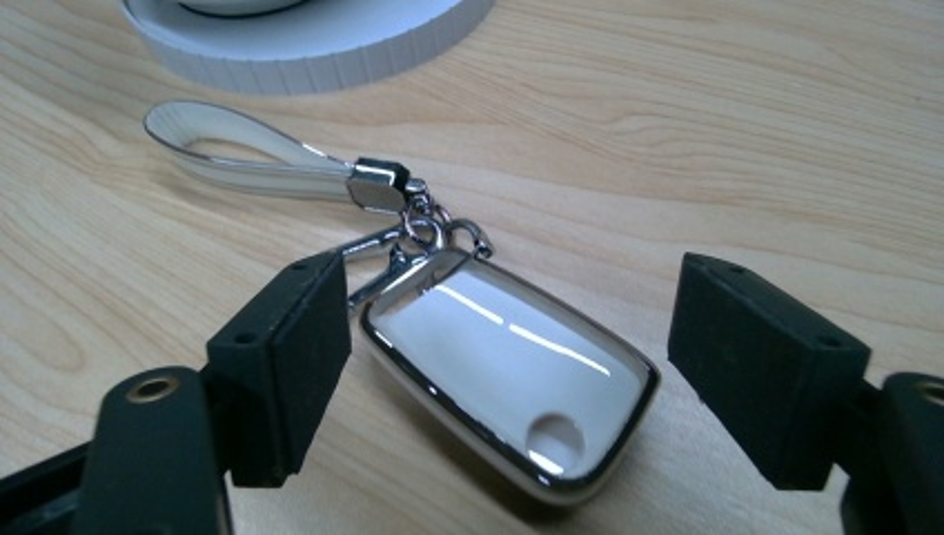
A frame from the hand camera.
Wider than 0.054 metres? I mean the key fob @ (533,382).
no
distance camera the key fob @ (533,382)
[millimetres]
108 millimetres
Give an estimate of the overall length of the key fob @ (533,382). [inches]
2.7 inches
